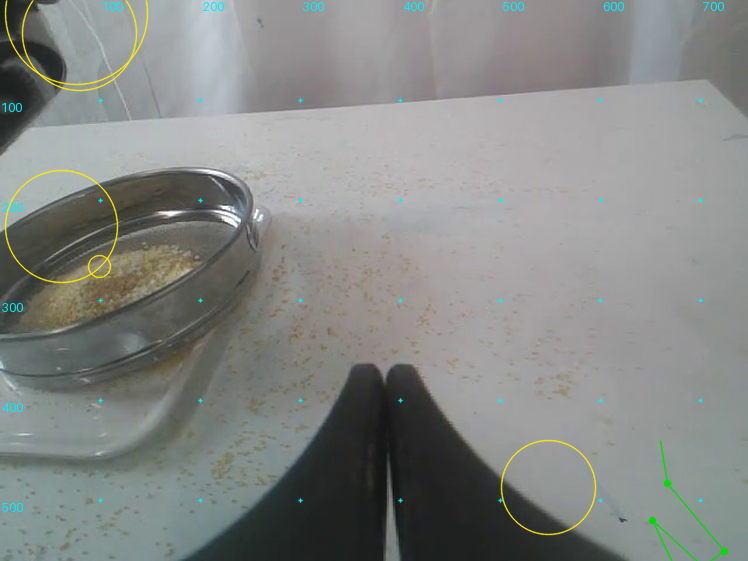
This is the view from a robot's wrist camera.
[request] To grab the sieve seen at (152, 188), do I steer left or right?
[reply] left
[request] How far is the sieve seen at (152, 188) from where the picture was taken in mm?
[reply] 502
